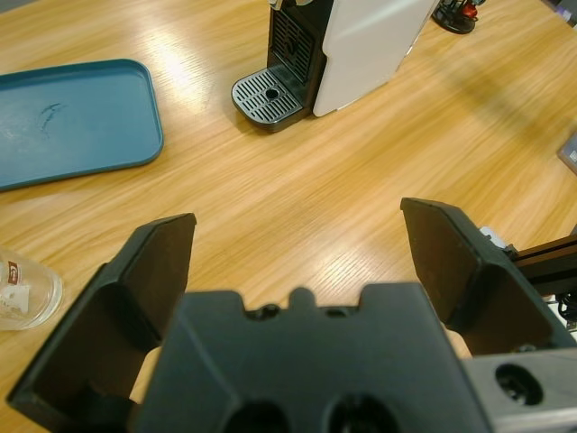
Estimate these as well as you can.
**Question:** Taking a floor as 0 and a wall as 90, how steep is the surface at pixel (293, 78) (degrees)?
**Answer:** 89

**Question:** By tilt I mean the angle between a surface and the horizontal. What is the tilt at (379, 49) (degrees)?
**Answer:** 88

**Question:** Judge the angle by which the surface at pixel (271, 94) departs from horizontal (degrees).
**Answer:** 1

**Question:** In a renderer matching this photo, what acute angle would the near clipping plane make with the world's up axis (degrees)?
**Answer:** 65

